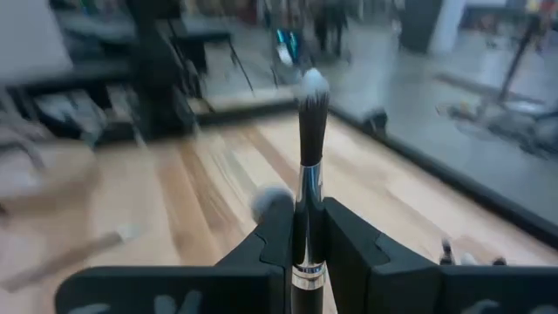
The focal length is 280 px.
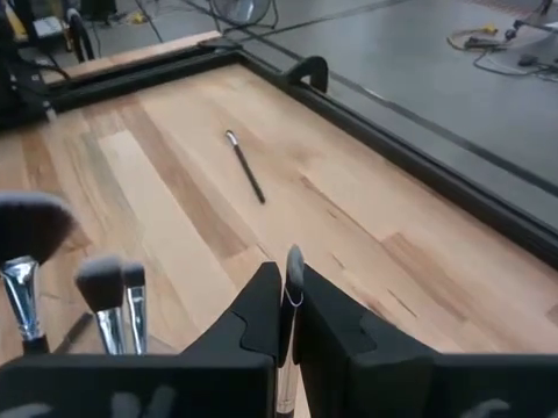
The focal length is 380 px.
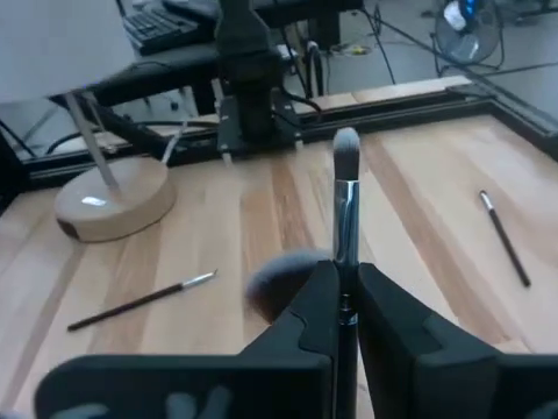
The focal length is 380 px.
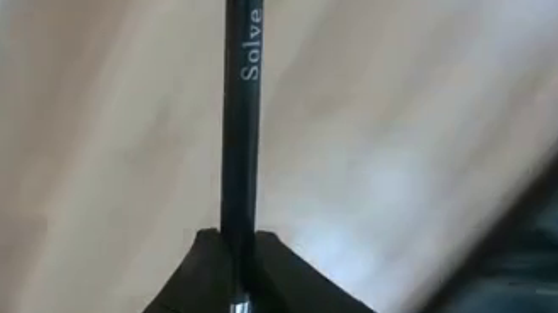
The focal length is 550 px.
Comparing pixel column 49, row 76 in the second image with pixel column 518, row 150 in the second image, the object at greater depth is pixel column 518, row 150 in the second image.
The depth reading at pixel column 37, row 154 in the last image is 172mm.
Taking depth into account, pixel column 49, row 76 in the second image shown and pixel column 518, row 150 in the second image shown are 2062mm apart.
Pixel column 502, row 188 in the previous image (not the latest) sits 417mm from the camera.
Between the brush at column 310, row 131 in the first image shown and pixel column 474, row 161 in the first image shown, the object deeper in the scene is pixel column 474, row 161 in the first image shown.
